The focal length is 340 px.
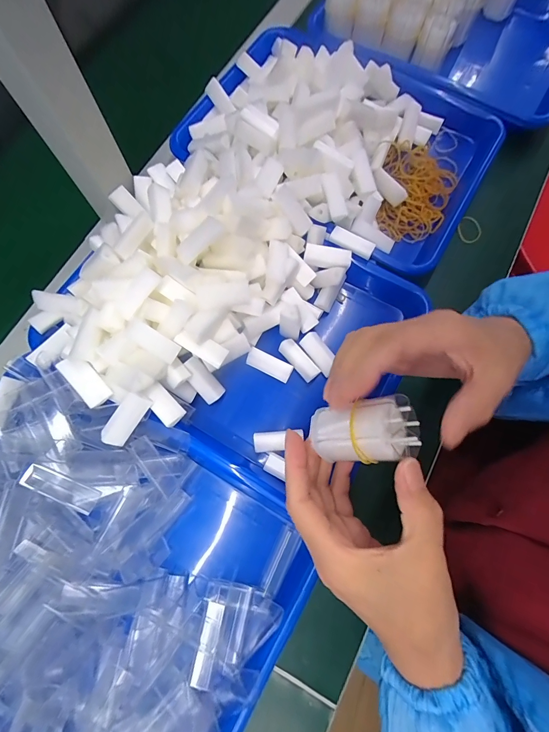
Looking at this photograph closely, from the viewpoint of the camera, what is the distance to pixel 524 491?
0.23 metres

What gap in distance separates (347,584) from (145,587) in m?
0.18

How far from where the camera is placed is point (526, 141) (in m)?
0.41

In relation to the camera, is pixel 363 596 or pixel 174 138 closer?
pixel 363 596

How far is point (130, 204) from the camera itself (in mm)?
335

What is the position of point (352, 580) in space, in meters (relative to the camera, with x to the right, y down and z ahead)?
(0.045, 0.123, 0.192)

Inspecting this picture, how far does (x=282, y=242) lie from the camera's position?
32.1 cm

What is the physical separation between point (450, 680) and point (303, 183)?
39.2 cm

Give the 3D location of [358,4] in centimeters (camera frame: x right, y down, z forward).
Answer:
(10.4, -44.8, 41.6)

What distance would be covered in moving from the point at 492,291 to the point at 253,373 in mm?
218

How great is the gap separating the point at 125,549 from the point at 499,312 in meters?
0.35

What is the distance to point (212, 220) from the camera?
27.7cm

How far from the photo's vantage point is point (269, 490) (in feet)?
0.94

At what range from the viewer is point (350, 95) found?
37.6 centimetres

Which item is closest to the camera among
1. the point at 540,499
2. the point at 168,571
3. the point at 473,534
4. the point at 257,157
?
the point at 540,499

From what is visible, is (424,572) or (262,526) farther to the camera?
(262,526)

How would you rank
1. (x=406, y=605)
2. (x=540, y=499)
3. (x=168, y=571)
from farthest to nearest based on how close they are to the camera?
(x=168, y=571) → (x=540, y=499) → (x=406, y=605)

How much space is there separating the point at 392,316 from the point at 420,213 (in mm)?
131

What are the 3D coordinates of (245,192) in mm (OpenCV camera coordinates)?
(-27, -160, 310)

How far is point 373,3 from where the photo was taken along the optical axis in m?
0.41

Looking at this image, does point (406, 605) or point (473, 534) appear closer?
point (406, 605)

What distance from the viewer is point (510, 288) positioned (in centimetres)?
26.1

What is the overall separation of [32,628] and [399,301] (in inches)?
16.35
